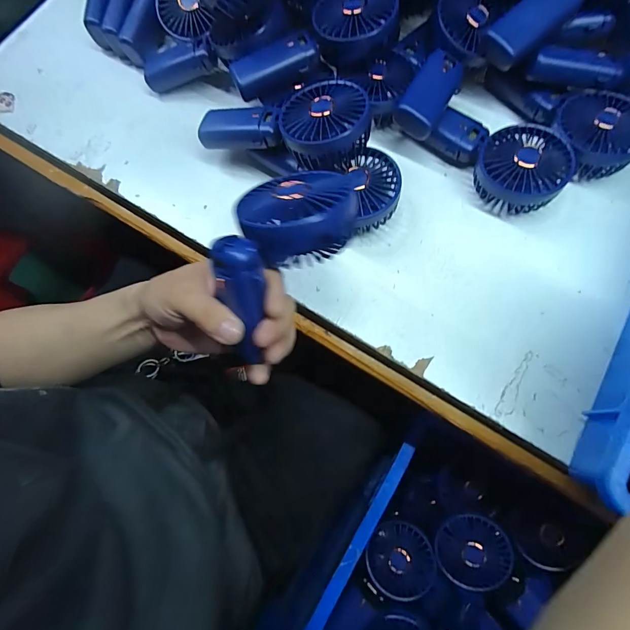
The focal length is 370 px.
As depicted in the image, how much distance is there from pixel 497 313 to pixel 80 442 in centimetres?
40.8

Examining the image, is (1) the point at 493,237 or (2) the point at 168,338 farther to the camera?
(1) the point at 493,237

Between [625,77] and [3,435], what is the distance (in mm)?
646

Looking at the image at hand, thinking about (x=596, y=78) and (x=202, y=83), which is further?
(x=202, y=83)

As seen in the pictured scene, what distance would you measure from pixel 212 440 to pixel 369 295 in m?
0.259

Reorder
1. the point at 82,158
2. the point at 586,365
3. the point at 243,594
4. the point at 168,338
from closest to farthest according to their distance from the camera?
the point at 168,338 < the point at 586,365 < the point at 243,594 < the point at 82,158

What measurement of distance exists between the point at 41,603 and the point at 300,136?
14.93 inches

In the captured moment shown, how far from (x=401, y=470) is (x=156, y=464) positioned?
1.027 ft

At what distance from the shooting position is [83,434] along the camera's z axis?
0.340m

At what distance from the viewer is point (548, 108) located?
0.400m

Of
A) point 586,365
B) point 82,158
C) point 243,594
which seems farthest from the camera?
point 82,158

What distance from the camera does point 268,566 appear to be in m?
0.417

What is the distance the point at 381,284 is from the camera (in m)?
0.382

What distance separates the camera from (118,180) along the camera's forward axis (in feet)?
1.460

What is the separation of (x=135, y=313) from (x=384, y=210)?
0.244 m

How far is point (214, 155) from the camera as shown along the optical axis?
17.35 inches

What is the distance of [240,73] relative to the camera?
0.395m

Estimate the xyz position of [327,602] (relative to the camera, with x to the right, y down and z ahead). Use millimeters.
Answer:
(16, 354, 458)

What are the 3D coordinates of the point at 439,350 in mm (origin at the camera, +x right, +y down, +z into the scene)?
(120, 35, 360)

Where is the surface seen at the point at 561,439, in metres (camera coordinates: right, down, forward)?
(0.219, 0.110, 0.330)

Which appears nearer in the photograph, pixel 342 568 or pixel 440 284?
pixel 440 284

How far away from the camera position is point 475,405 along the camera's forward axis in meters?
0.343

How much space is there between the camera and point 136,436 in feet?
1.219
